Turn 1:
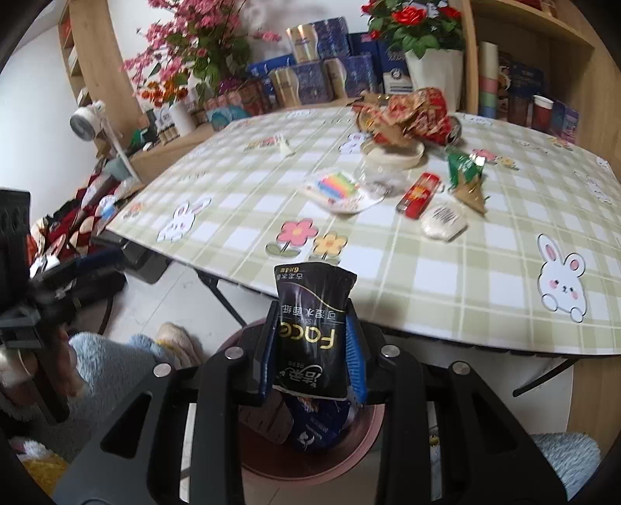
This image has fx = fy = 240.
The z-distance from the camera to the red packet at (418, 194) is 0.228 metres.
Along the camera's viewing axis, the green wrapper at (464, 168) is 0.217 metres out.
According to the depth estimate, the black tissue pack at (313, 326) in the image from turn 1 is 0.102 metres from the camera.
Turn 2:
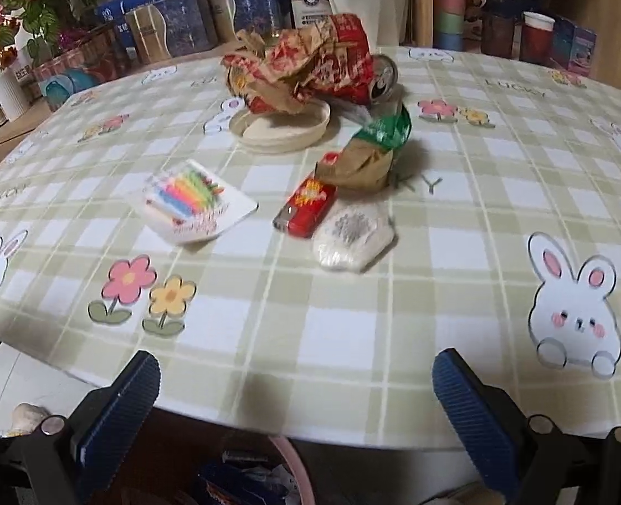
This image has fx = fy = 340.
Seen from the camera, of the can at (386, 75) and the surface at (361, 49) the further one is the can at (386, 75).
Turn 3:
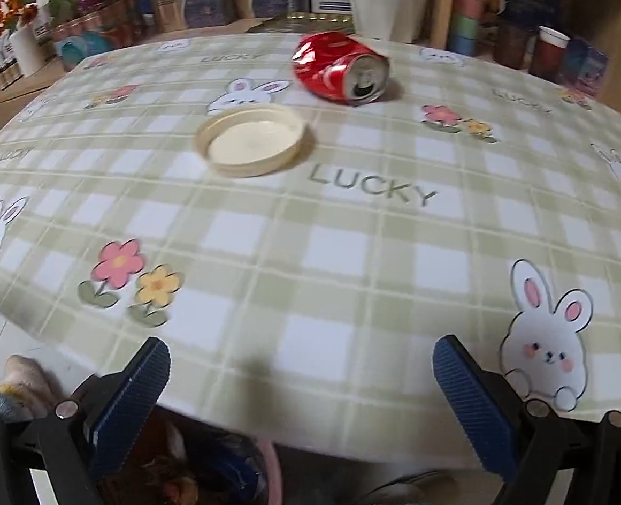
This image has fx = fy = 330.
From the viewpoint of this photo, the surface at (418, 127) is 0.281 metres away.
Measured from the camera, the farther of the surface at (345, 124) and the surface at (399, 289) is the surface at (345, 124).
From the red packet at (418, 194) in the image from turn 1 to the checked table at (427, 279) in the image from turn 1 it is 0.102 metres.
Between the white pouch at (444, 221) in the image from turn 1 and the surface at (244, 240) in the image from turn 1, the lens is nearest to the white pouch at (444, 221) in the image from turn 1.
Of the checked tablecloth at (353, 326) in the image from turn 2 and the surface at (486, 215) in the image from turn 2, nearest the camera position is the checked tablecloth at (353, 326) in the image from turn 2.
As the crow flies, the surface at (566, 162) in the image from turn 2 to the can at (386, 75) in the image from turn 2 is 0.194 metres.
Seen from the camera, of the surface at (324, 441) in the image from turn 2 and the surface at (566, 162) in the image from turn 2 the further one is the surface at (566, 162) in the image from turn 2.
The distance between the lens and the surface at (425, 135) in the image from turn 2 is 0.277 metres.
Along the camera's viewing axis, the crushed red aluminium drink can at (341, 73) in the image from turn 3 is 0.268 metres out.
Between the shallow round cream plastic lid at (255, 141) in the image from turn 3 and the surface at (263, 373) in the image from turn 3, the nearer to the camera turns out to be the surface at (263, 373) in the image from turn 3.
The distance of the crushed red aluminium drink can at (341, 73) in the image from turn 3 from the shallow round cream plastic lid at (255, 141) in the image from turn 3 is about 0.102 metres.
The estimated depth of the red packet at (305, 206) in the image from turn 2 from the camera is 0.213 metres.
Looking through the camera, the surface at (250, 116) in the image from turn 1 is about 0.772 metres away.
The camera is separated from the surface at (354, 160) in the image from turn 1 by 0.326 metres.
